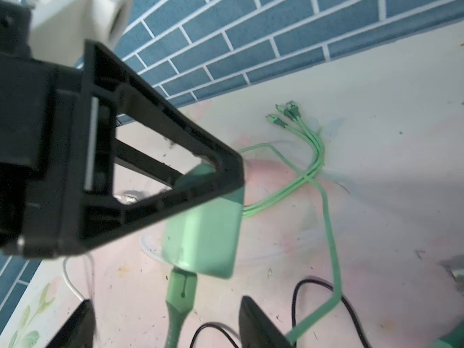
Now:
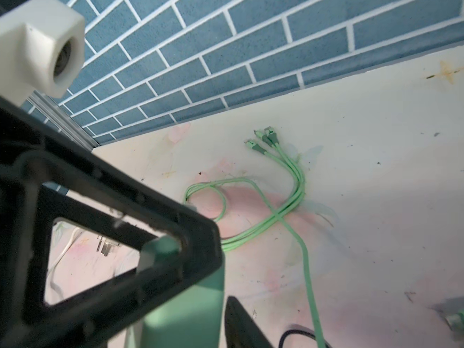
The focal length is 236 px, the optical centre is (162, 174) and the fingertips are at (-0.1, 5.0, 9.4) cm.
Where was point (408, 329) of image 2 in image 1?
[415, 281]
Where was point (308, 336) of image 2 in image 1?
[322, 285]
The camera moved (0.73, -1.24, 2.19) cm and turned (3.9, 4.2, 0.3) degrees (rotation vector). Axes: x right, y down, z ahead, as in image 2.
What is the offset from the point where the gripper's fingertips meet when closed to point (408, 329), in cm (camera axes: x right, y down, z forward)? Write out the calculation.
Match in image 1: (415, 281)
Lens distortion: small
With the camera's turn undone = (415, 281) rotated by (-3.9, -4.2, -0.3) degrees = (388, 291)
Shift in y = 291 − 329 = -38 px
Pixels from centre = 291 − 174 = 117 px
Depth = (focal length × move down − pixels from centre × move ahead) / shift = (236 × (-1.24) − 117 × 2.19) / (-38) = (-292.64 − 256.23) / (-38) = -548.87 / (-38) = 14.4 cm
Right of the camera ≈ 15.1 cm
Down from the camera ≈ 8.8 cm
From the fingertips = (right, down, depth) − fingertips = (15.1, 8.8, 14.4) − (-0.1, 5.0, 9.4) = (15.2, 3.8, 5.0) cm
Would closing now pinch that exact spot? no
